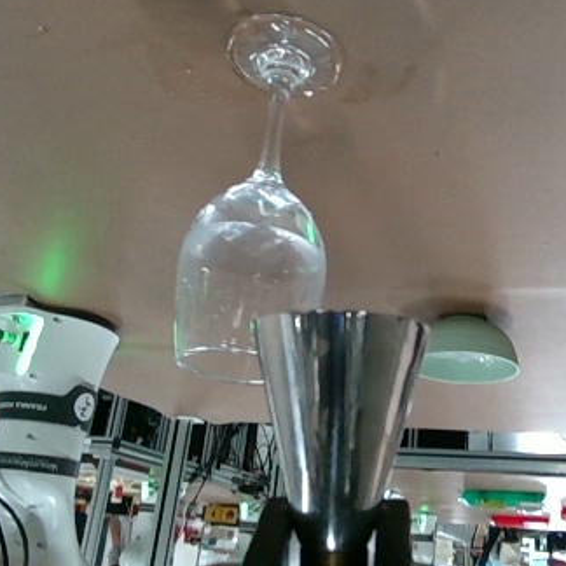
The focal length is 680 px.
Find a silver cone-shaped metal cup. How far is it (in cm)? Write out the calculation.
Pixel: (339, 369)
Opposite edges: (342, 311), (342, 549)
Apparent size = 549 - 311 = 238 px
Real size ~ 5.0 cm
Distance = focal length * real size / apparent size = 680 * 5.0 / 238 = 14.3 cm
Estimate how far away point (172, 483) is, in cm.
160.2
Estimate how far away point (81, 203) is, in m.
0.609
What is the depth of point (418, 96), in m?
0.435
